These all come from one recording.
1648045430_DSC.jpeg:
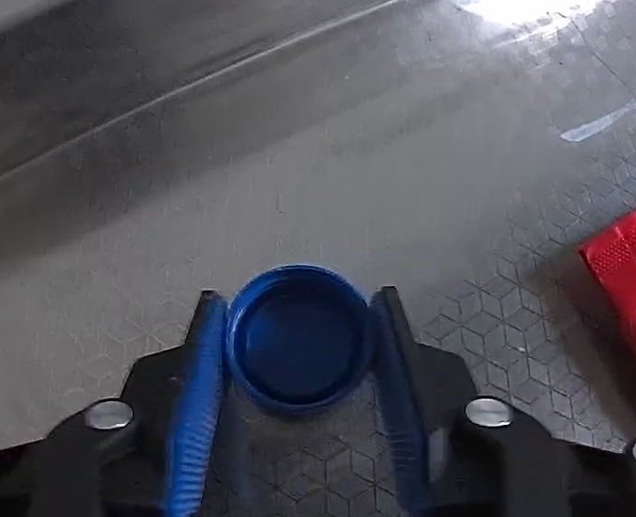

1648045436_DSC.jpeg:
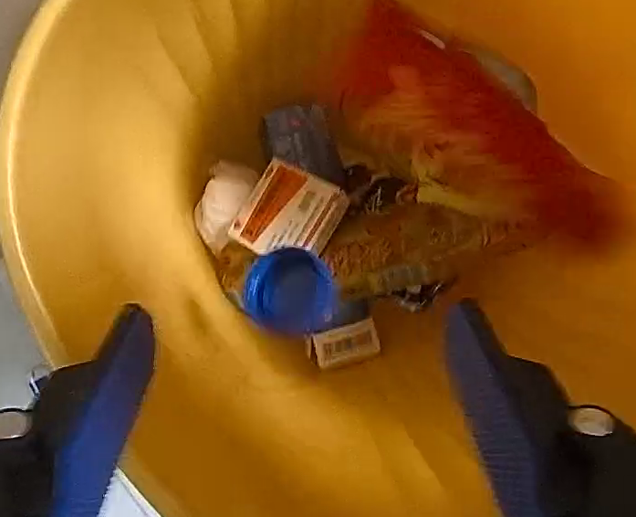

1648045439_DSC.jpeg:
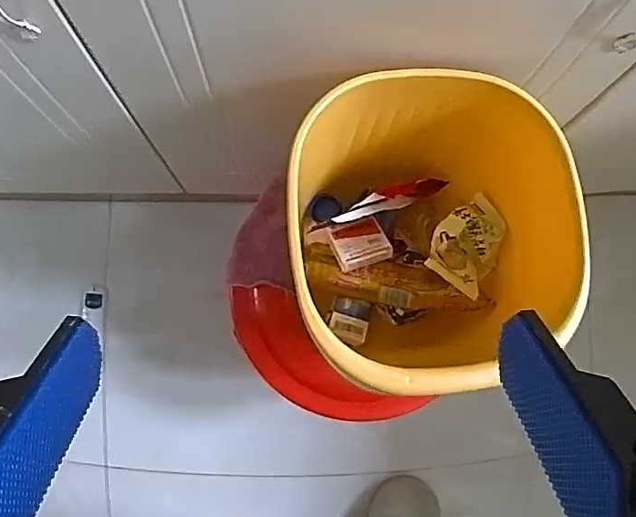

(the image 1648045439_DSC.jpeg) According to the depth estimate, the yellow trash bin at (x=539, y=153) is 38.9cm from the camera.
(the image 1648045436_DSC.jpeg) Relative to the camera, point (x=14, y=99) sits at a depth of 12.7cm.
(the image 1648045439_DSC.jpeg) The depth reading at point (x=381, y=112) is 42.4cm.
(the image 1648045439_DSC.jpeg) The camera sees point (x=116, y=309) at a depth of 79.6cm.
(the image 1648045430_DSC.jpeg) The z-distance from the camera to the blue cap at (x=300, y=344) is 11.0cm.
